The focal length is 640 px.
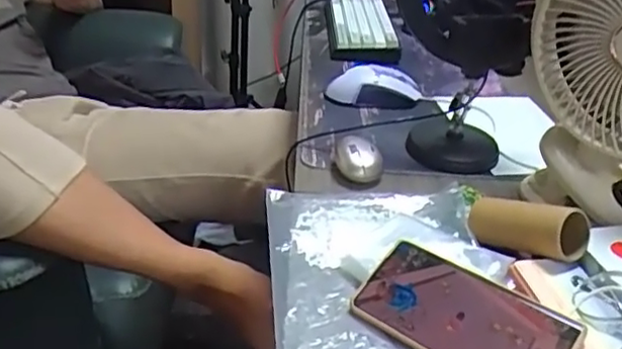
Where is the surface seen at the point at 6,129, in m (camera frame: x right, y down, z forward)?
(-0.358, -0.053, 0.787)

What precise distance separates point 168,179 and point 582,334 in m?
0.804

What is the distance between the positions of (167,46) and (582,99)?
117.2cm

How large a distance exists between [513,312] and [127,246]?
1.738 ft

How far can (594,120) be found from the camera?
586mm

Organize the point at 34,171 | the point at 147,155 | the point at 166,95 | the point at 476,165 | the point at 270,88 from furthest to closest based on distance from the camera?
1. the point at 270,88
2. the point at 166,95
3. the point at 147,155
4. the point at 34,171
5. the point at 476,165

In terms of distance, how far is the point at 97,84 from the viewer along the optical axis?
148.4 centimetres

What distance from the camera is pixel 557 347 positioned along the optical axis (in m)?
0.433

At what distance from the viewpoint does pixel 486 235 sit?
0.561 meters

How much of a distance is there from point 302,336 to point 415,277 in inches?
3.93

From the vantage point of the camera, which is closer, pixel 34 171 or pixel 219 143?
pixel 34 171

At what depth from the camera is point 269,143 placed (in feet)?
3.485

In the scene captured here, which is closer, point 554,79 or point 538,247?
point 538,247

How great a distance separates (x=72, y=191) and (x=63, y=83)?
611 millimetres

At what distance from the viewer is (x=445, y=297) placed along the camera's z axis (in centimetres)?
48.7

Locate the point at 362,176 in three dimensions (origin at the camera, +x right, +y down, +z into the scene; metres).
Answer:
(0.054, 0.002, 0.674)

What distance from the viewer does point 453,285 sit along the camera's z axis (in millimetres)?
493

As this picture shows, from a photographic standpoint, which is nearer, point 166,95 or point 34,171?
point 34,171

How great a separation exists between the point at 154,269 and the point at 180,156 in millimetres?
353

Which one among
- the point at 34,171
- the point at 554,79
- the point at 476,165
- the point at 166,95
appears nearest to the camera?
the point at 554,79

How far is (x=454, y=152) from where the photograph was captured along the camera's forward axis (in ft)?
2.366

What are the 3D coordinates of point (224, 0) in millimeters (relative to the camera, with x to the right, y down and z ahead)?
(-235, -472, 1755)

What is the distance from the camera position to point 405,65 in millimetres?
999
